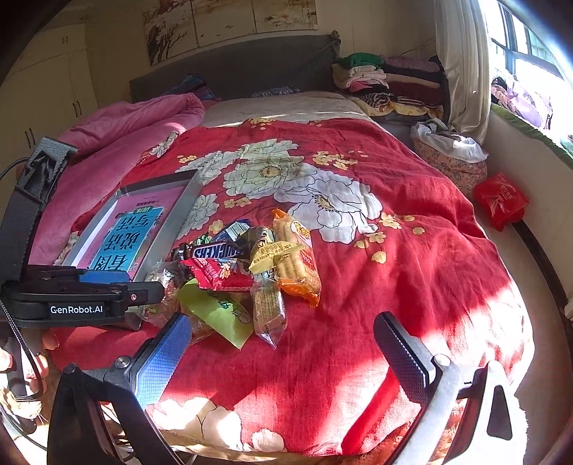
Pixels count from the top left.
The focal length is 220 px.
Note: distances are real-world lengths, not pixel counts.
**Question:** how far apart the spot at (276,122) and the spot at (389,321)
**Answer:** About 0.681 m.

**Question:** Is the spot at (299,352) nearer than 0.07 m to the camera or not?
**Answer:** No.

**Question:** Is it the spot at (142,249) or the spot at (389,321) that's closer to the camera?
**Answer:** The spot at (389,321).

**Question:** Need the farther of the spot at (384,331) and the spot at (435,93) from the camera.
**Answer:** The spot at (435,93).

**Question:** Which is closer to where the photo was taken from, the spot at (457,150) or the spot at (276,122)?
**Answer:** The spot at (276,122).

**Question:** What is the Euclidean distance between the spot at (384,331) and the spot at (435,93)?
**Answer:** About 1.880 m.

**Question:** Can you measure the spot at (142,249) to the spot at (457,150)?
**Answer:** About 1.404 m.

